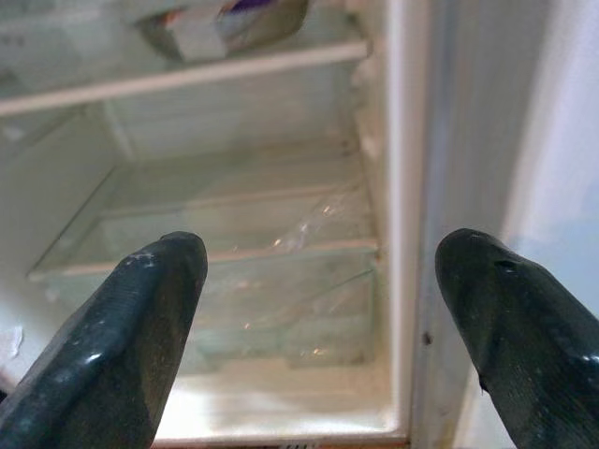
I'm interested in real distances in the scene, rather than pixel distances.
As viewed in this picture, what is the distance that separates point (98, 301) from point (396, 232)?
0.224 meters

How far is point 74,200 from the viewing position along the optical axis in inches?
20.51

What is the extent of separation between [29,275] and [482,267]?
1.644ft

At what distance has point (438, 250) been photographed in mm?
108

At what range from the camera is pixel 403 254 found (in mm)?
276

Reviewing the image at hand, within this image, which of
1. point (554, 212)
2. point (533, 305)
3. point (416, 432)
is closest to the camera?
point (533, 305)

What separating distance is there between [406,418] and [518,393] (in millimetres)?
391

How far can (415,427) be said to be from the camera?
409mm

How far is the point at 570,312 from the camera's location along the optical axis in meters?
0.064

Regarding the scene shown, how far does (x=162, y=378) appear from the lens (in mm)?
70

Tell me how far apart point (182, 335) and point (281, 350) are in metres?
0.457

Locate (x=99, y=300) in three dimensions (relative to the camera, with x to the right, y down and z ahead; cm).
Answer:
(-3.4, 1.3, 6.4)

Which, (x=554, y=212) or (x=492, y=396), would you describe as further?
(x=554, y=212)

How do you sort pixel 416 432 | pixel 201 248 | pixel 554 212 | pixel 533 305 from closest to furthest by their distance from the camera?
1. pixel 533 305
2. pixel 201 248
3. pixel 554 212
4. pixel 416 432

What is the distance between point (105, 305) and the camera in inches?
2.46

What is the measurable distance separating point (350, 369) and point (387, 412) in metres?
0.074

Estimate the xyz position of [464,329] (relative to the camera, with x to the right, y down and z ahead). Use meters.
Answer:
(0.038, 0.025, 0.089)

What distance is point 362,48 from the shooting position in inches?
10.73

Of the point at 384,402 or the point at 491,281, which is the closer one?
the point at 491,281

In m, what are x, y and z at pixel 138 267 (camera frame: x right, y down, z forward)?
(-0.031, 0.008, 0.071)

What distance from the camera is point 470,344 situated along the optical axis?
0.087 meters

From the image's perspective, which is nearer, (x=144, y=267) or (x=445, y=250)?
(x=144, y=267)

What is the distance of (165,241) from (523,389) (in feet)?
0.255
